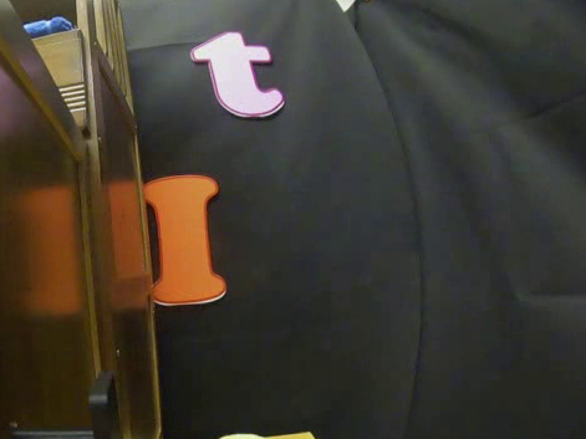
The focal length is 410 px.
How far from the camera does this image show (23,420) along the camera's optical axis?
0.088 metres

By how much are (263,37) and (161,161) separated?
25.3cm

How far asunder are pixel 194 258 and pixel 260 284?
8.2 centimetres

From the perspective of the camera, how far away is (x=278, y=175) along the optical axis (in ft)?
1.524

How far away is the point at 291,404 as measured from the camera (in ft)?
1.439

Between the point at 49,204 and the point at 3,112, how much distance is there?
0.047 metres

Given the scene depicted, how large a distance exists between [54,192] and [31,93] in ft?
0.156

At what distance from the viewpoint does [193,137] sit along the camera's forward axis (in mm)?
438

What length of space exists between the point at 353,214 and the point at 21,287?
421 mm

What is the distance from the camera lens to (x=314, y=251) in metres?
0.467

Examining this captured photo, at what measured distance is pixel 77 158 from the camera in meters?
0.163

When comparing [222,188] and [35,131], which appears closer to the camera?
[35,131]

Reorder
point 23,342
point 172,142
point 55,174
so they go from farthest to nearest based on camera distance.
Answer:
point 172,142
point 55,174
point 23,342

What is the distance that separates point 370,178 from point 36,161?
42.8cm

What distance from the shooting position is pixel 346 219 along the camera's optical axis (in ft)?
1.597

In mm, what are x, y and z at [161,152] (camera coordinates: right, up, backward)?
(-139, 87, -421)

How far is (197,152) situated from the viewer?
43.6 centimetres

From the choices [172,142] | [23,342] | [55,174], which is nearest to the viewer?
[23,342]

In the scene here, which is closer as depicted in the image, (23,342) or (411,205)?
(23,342)

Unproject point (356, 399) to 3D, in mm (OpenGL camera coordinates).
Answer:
(100, -244, -463)

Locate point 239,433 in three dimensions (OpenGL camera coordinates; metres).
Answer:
(-0.044, -0.285, -0.415)

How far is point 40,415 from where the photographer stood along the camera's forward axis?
99 millimetres

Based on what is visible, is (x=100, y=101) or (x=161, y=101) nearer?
(x=100, y=101)
